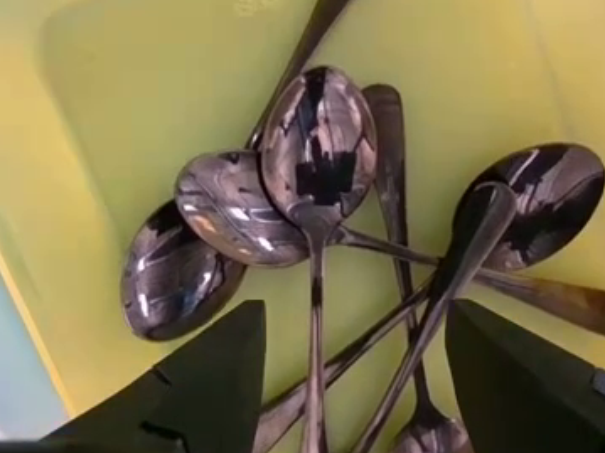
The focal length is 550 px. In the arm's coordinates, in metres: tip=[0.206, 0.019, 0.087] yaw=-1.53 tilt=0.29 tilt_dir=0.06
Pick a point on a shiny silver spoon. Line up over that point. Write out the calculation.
Shiny silver spoon: pixel (491, 206)
Spot straight below the gripper: (348, 273)
Gap right in the image ≈ 0.045 m
Gap up in the image ≈ 0.024 m
Image right, in the arm's axes = (cos(yaw), sin(yaw)) = (cos(-1.53), sin(-1.53)) = (0.041, -0.999)
Image up, in the arm's axes = (-sin(yaw), cos(yaw)) = (0.999, 0.041)
Move = gap right × image right + gap up × image up = 0.045 × (0.041, -0.999) + 0.024 × (0.999, 0.041) = (0.026, -0.044) m
Goal = tip + move = (0.206, 0.019) + (0.026, -0.044) = (0.232, -0.025) m
Distance to move = √(0.026² + (-0.044)²) = 0.051 m
Lined up before the move (within 0.02 m)? 0.051 ≥ 0.02, so no
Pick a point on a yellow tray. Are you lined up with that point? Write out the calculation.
Yellow tray: pixel (93, 47)
Spot straight below the gripper: (348, 273)
Gap right in the image ≈ -0.087 m
Gap up in the image ≈ 0.078 m
Image right, in the arm's axes = (cos(yaw), sin(yaw)) = (cos(-1.53), sin(-1.53)) = (0.041, -0.999)
Image up, in the arm's axes = (-sin(yaw), cos(yaw)) = (0.999, 0.041)
Move = gap right × image right + gap up × image up = -0.087 × (0.041, -0.999) + 0.078 × (0.999, 0.041) = (0.074, 0.090) m
Goal = tip + move = (0.206, 0.019) + (0.074, 0.090) = (0.280, 0.109) m
Distance to move = √(0.074² + 0.090²) = 0.117 m
Lined up (within 0.02 m)? 0.117 ≥ 0.02, so no
